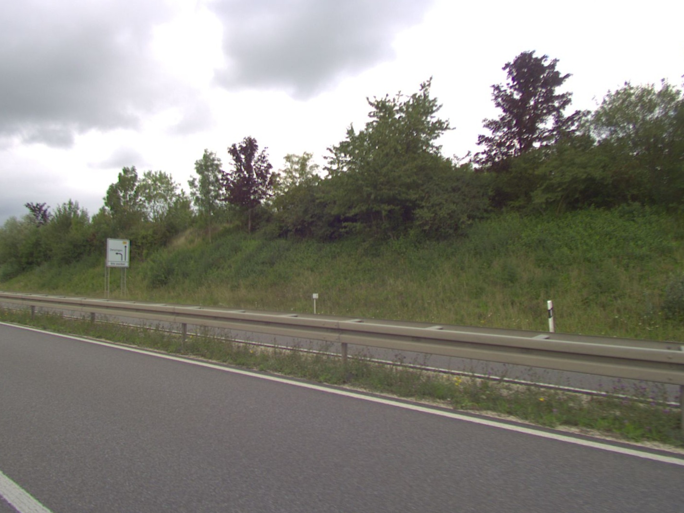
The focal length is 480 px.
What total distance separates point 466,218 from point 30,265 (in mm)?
55771

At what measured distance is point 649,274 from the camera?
18240 millimetres

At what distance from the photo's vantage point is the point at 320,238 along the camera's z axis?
2974 cm

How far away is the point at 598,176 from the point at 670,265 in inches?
185

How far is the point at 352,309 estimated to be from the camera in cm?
2263

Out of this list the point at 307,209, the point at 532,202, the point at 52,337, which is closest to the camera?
the point at 52,337

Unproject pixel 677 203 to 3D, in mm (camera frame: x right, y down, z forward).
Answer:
(12806, -1971, 20012)

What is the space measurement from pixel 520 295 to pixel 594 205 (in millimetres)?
8088

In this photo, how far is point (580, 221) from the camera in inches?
878

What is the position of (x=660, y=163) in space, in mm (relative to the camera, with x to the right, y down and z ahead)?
(14082, -4015, 23079)

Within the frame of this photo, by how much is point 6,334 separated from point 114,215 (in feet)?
119

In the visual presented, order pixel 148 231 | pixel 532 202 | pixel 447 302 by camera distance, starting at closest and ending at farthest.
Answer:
pixel 447 302
pixel 532 202
pixel 148 231

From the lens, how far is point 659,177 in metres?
23.8

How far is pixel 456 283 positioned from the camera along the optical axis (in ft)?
72.0

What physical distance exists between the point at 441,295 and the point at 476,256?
2.99m

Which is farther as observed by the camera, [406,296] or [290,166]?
[290,166]

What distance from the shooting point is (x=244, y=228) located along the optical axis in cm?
4081

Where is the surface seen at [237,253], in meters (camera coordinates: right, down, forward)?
(-7.71, -0.20, 34.73)

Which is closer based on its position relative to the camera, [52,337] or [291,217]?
[52,337]

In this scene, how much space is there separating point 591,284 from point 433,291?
5.99 metres

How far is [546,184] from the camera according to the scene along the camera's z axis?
920 inches

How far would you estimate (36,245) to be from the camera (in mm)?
54499
